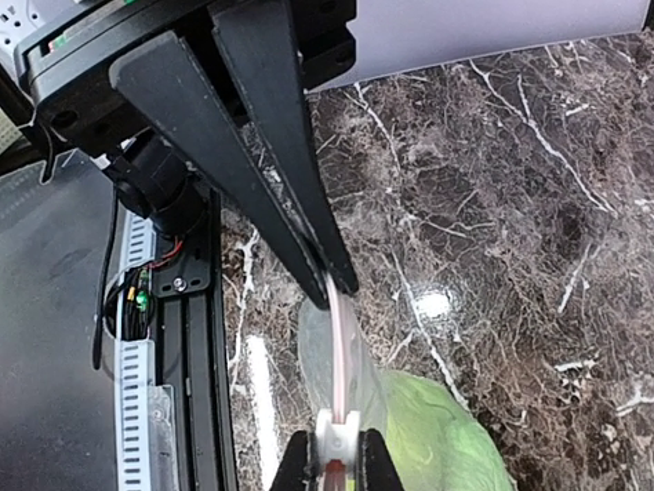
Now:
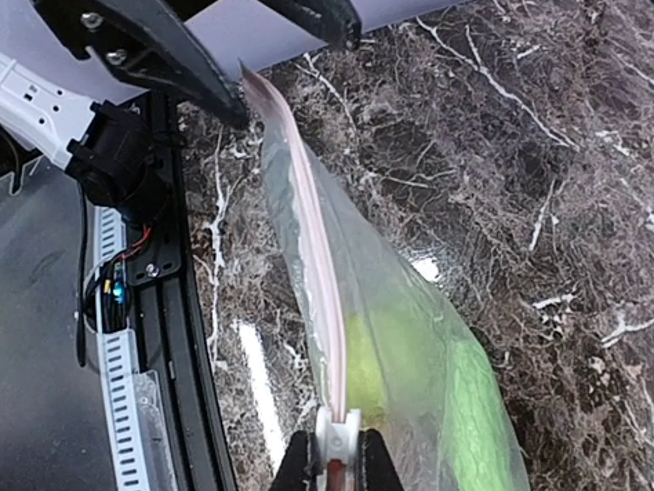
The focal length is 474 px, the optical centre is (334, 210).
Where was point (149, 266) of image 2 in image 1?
[177, 280]
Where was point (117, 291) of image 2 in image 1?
[141, 299]
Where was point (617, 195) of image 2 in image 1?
[648, 266]
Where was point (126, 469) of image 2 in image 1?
[129, 478]
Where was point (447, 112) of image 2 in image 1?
[492, 162]
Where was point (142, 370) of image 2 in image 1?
[158, 383]
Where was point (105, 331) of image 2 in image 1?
[124, 338]
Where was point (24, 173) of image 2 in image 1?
[56, 163]
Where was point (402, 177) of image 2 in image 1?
[441, 223]
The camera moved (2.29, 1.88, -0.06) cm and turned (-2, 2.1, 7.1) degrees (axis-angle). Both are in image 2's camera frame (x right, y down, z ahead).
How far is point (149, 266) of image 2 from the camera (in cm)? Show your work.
In image 1: (177, 280)
Lens distortion: too large to triangulate
Depth by eye ≈ 48.3 cm
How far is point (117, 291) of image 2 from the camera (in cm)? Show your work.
In image 1: (141, 299)
Lens distortion: too large to triangulate
Depth by eye ≈ 48.2 cm
